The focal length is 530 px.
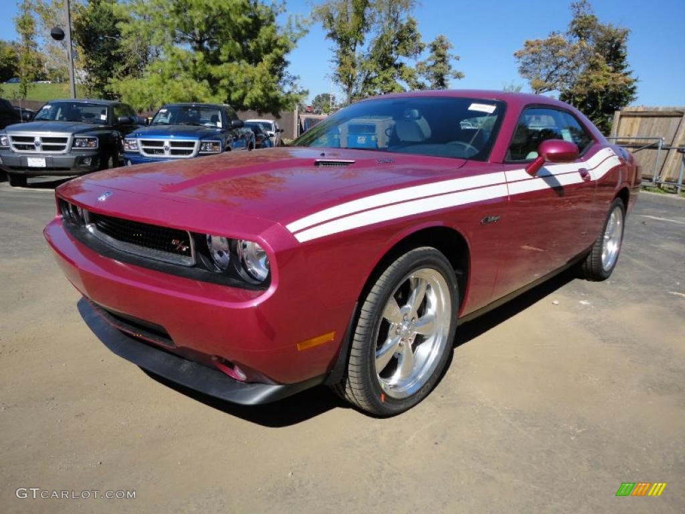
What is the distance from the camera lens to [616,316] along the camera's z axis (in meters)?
4.04

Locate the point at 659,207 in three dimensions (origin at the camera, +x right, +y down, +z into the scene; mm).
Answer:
(6306, -992, 10633)

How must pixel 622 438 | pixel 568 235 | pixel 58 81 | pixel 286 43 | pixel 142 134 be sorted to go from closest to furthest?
pixel 622 438 < pixel 568 235 < pixel 142 134 < pixel 286 43 < pixel 58 81

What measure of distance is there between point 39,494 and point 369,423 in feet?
4.36

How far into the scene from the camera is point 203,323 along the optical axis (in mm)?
1906

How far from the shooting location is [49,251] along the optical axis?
4.88 metres

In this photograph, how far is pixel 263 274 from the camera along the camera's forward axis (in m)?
1.93

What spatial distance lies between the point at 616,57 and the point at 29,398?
40.1 meters

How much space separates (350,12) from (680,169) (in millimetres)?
15080

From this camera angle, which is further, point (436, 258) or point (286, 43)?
point (286, 43)

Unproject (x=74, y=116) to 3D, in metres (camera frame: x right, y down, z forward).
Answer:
(-4.96, -2.59, 9.88)

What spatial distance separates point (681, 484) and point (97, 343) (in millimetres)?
2996

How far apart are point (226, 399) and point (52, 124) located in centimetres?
883

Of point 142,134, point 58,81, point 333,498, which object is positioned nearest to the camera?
point 333,498

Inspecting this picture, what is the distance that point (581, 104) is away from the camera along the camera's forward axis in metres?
35.0

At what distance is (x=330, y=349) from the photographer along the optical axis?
2082mm

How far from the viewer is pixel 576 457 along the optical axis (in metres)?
2.27

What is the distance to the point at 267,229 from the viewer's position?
5.98ft

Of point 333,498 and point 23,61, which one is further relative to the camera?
point 23,61

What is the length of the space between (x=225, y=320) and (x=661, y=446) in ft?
6.58

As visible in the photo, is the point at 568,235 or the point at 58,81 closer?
the point at 568,235

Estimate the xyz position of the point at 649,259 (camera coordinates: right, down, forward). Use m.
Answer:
(3.37, 0.03, 5.87)

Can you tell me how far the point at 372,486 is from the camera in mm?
2035
